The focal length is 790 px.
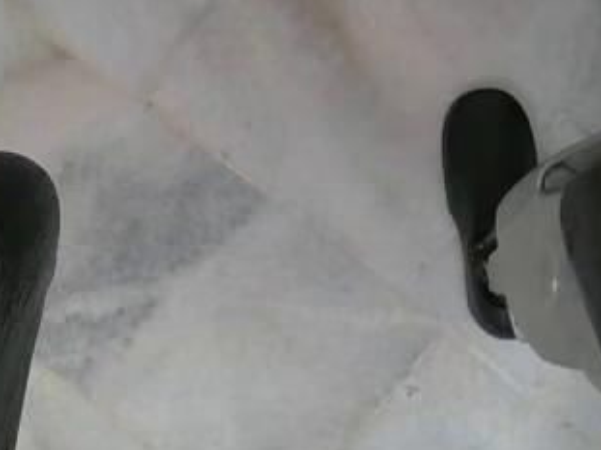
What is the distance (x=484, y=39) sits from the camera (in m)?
0.594

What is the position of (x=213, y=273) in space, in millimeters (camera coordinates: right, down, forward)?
(-71, 38, 644)

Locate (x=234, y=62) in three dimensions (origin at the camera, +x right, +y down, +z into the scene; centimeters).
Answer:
(-5.2, -12.9, 61.5)

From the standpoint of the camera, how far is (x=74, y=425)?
0.681m

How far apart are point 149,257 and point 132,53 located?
168mm

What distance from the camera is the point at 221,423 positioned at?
0.664 meters

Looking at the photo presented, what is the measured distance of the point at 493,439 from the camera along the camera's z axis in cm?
64.3

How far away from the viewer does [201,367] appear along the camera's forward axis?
0.658m

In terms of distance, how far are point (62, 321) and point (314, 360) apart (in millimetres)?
214

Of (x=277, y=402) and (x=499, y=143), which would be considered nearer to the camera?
(x=499, y=143)

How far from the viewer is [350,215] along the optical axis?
2.051 ft

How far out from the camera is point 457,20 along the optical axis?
0.594 meters

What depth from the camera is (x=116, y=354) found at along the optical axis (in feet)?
2.181

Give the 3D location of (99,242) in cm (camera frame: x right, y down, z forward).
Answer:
(-16.7, 1.4, 65.1)

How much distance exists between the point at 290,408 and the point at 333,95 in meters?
0.255

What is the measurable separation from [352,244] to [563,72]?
20.6 cm

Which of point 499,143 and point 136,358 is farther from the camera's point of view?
point 136,358

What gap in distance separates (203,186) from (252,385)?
16.7 cm

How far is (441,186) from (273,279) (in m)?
0.152

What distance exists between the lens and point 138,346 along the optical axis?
0.662 m
